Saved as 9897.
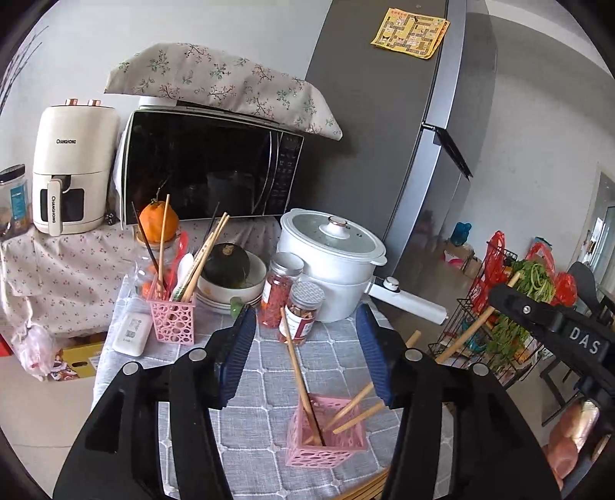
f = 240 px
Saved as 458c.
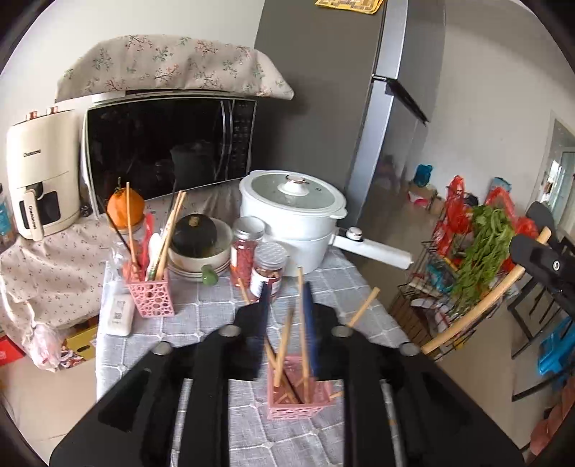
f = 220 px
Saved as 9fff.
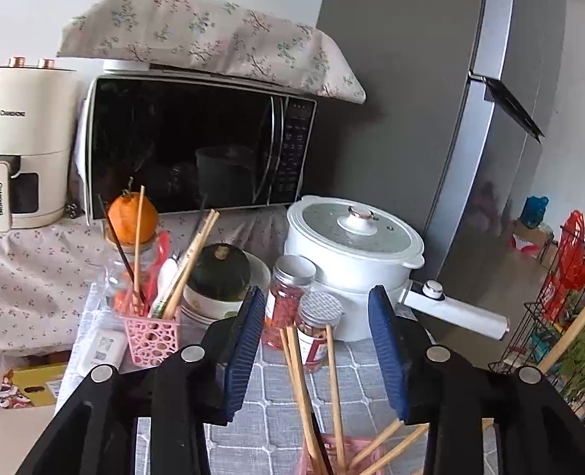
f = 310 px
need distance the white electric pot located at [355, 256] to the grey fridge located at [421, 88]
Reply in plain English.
Straight line: 0.446 m.

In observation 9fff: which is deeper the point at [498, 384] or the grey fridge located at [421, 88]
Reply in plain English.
The grey fridge located at [421, 88], I'd say.

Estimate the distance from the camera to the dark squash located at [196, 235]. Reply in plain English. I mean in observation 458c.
Depth: 0.422 m.

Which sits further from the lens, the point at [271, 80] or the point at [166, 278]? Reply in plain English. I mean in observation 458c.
I think the point at [271, 80].

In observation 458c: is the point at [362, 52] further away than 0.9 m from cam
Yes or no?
no

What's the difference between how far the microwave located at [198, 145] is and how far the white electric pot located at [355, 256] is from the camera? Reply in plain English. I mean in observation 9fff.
Around 0.105 m deeper.

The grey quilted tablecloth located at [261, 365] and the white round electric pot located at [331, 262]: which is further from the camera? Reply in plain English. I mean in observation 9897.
The white round electric pot is farther.

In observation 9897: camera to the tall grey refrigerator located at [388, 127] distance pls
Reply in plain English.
About 0.600 m from the camera.

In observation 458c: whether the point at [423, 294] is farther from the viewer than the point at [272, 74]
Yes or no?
yes

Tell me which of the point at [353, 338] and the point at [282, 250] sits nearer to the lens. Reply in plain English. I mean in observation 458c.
It's the point at [353, 338].

